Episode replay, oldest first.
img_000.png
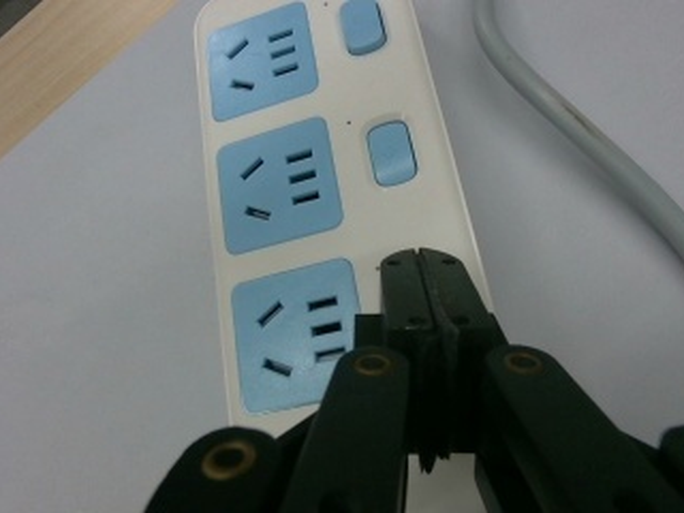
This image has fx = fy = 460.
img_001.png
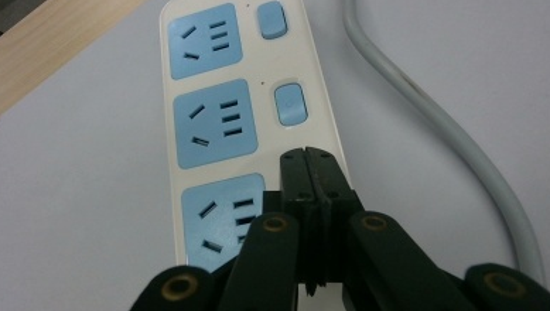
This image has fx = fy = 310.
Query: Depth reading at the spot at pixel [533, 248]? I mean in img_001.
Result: 0.116 meters.
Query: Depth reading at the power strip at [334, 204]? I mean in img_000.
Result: 0.123 meters.
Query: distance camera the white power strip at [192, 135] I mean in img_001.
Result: 0.128 meters.
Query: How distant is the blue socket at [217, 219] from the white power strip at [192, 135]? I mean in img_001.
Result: 0.037 meters.
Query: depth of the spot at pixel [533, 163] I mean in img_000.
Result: 0.140 meters.
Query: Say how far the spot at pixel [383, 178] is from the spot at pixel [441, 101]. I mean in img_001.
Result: 0.046 meters.
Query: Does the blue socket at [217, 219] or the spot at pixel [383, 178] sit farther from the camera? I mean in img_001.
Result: The spot at pixel [383, 178].
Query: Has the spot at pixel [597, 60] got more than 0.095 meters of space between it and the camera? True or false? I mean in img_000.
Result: True.
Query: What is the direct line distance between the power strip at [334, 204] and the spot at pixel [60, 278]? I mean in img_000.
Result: 0.123 meters.
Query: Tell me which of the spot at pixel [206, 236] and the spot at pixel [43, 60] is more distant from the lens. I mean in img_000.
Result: The spot at pixel [43, 60].
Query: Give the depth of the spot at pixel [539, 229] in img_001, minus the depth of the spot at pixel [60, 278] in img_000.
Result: -0.064 meters.
